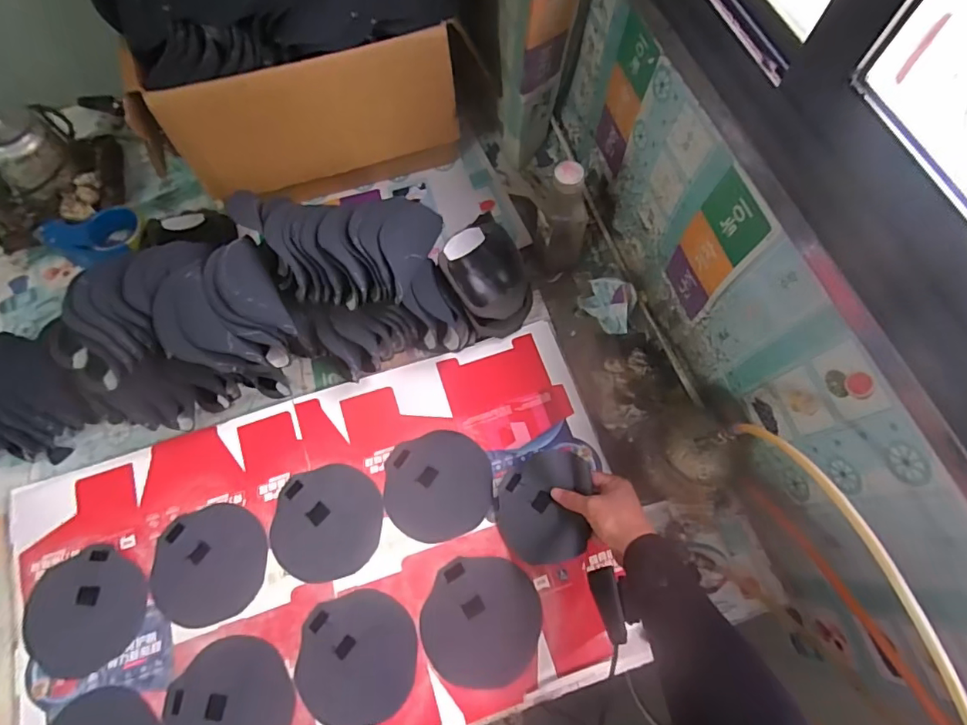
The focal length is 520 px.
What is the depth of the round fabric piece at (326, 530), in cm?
68.9
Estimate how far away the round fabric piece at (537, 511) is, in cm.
67.3
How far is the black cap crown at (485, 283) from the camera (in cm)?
76.5
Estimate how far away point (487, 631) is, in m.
0.640
